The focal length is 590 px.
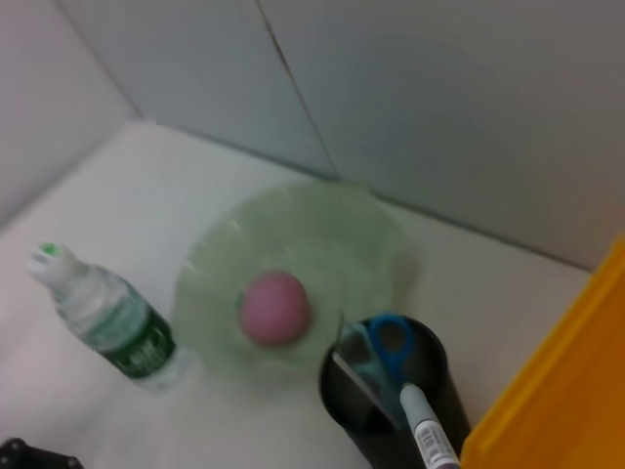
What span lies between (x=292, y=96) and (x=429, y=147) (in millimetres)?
161

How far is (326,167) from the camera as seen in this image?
0.655 metres

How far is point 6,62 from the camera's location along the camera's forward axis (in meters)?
0.768

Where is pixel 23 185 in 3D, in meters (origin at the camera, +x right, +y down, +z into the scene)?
(-0.417, -0.073, 0.844)

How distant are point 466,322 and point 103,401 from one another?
34.7cm

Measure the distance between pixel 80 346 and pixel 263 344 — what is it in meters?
0.227

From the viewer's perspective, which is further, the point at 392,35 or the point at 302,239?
the point at 302,239

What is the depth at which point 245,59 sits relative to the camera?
0.589m

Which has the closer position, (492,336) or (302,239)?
(492,336)

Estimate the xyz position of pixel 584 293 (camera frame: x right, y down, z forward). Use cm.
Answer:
(15.2, 3.3, 34.1)

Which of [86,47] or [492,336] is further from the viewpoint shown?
[86,47]

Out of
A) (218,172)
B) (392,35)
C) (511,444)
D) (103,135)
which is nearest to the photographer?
(511,444)

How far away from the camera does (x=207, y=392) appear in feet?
1.747

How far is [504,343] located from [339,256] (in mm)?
180

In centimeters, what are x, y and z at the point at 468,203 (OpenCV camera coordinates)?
(13.2, -2.9, 52.4)

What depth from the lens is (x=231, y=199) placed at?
70.3 centimetres

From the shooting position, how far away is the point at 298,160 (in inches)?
27.01

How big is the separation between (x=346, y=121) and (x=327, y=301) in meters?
0.171

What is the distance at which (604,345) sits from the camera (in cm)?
37.2

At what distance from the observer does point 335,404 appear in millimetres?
376

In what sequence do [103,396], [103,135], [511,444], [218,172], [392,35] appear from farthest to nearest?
[103,135], [218,172], [103,396], [392,35], [511,444]

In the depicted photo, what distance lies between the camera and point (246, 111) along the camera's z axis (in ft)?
2.209

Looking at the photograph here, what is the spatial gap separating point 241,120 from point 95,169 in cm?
28.1
